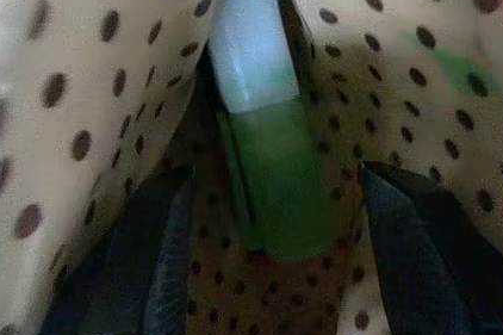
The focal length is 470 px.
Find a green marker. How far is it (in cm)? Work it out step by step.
Position in the image: (269, 159)
Endpoints: (215, 82), (294, 64)
Apparent span = √((294 − 215)² + (82 − 64)²) = 81 px
Physical span ≈ 2.0 cm
Distance from the camera = focal length × physical span ÷ apparent span = 470 × 2.0 ÷ 81 = 11.6 cm
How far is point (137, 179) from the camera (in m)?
0.096
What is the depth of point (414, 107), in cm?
9.9
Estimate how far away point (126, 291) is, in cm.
6.2
